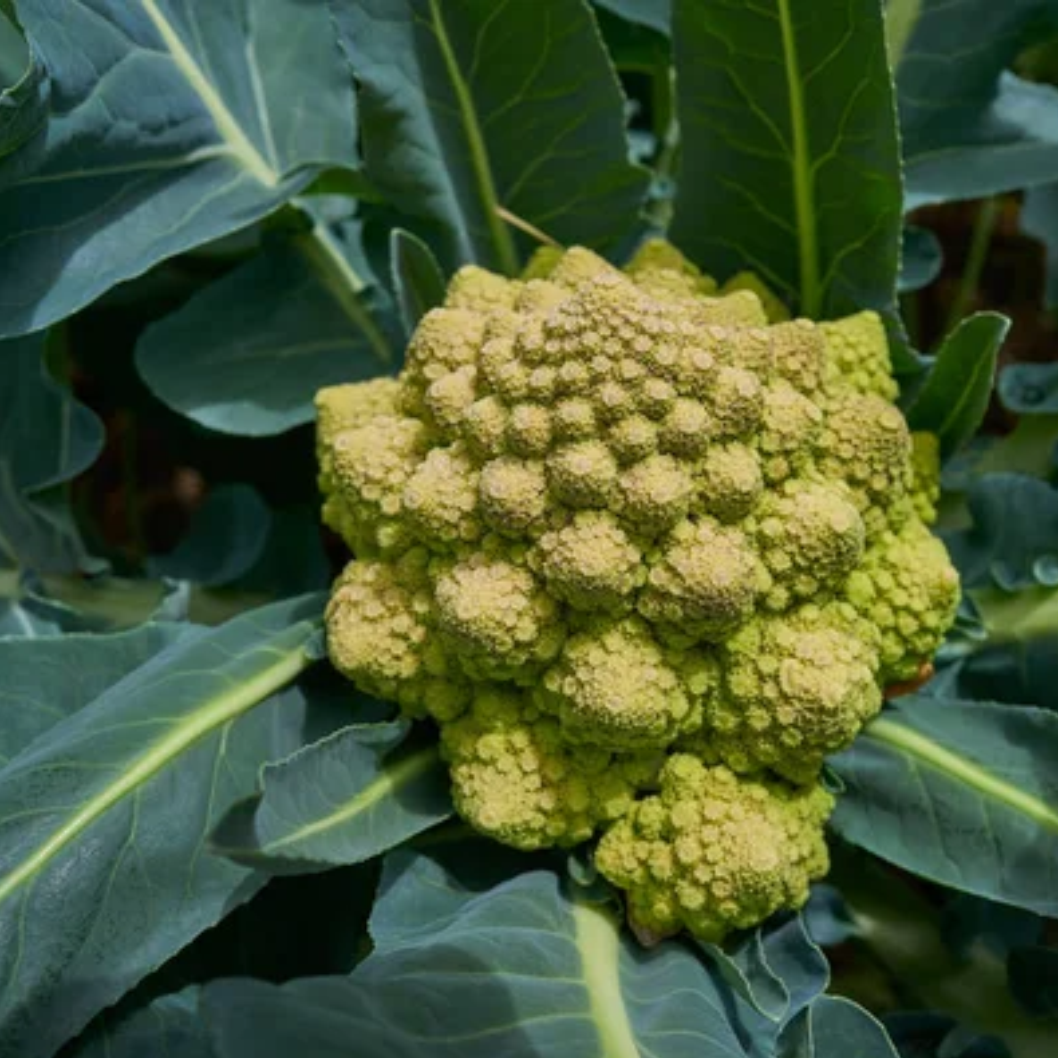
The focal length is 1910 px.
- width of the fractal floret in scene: 0.145 meters
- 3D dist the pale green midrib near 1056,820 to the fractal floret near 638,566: 0.113 meters
